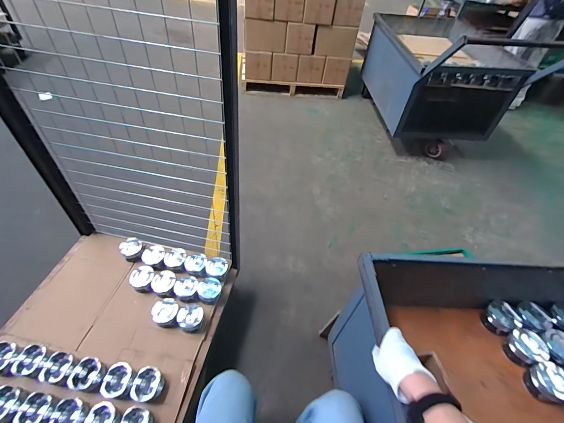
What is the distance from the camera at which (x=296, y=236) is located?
1.584 metres

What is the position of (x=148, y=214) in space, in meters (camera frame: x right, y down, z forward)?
(-0.653, 0.013, 1.401)

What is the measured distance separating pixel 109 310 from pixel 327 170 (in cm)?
144.5

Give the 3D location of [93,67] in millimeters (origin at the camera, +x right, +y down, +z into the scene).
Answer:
(-484, -371, 736)

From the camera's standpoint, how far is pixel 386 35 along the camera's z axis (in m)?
1.985

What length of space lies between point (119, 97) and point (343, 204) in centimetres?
127.1

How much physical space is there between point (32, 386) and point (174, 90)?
92.9 centimetres

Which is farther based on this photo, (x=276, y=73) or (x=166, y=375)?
(x=276, y=73)

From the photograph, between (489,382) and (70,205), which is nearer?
(489,382)

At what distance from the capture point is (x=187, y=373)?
904 millimetres

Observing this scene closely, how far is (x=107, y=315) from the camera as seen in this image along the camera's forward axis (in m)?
1.011

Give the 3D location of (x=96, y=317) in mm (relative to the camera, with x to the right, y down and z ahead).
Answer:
(-649, 370, 1001)

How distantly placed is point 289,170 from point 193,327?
1193 mm

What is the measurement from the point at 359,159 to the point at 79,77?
1699 mm

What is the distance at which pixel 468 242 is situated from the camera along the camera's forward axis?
1.589 meters

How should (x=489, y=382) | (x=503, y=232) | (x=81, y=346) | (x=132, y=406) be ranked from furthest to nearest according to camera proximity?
(x=503, y=232) > (x=81, y=346) > (x=132, y=406) > (x=489, y=382)

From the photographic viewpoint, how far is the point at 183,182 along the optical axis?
148.6 cm

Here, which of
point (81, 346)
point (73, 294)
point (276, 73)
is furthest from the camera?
point (276, 73)

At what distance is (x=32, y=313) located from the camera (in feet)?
3.179

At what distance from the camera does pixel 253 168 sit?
1.836 metres

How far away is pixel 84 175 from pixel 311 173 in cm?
124.4

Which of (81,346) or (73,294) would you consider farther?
(73,294)

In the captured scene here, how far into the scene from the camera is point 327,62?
2.457 m
